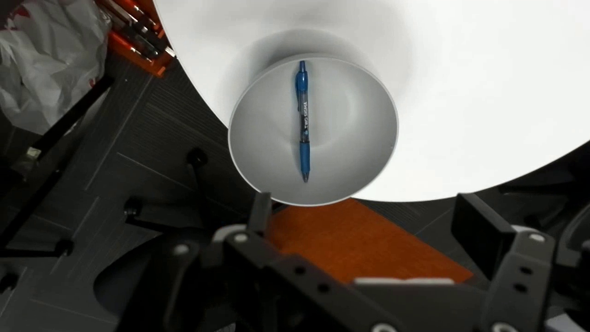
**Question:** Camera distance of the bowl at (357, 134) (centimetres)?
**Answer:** Estimated at 41 centimetres.

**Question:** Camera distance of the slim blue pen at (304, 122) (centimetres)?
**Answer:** Estimated at 39 centimetres.

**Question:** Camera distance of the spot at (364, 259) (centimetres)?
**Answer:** Estimated at 125 centimetres.

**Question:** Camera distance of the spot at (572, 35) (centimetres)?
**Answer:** Estimated at 37 centimetres.

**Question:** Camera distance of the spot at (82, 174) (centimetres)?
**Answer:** Estimated at 122 centimetres.

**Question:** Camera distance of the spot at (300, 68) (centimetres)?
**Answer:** Estimated at 36 centimetres.

